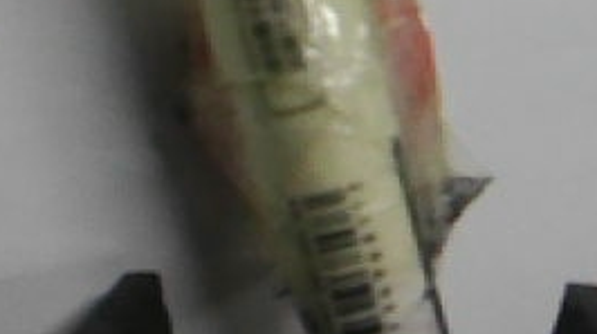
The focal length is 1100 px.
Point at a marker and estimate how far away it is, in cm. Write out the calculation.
Position in the image: (290, 21)
Endpoints: (231, 99), (382, 57)
Size in the image = √((382 - 231)² + (99 - 57)²) = 157 px
Physical size ≈ 1.6 cm
Distance from the camera = focal length × physical size / size in the image = 1100 × 1.6 / 157 = 11.2 cm
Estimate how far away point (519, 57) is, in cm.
15.2
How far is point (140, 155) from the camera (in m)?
0.13
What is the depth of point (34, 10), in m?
0.12
